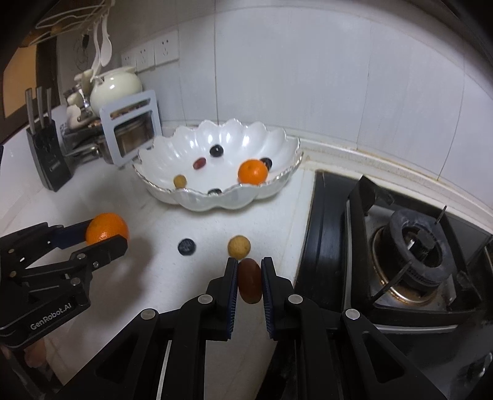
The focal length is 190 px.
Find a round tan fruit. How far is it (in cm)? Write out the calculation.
Location: (238, 246)
Opposite edges: (228, 242), (249, 252)
Size in the image = sqrt((249 - 228)^2 + (252 - 242)^2) = 23 px
Physical size ≈ 2.5 cm
Distance from the camera = focal length * physical size / size in the image = 190 * 2.5 / 23 = 20.7 cm
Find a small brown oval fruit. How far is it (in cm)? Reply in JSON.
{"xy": [249, 280], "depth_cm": 10.4}
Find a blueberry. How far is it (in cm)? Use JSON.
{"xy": [187, 246], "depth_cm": 21.4}
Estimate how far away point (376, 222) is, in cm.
24.5
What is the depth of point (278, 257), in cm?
21.8
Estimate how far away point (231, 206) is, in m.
0.240
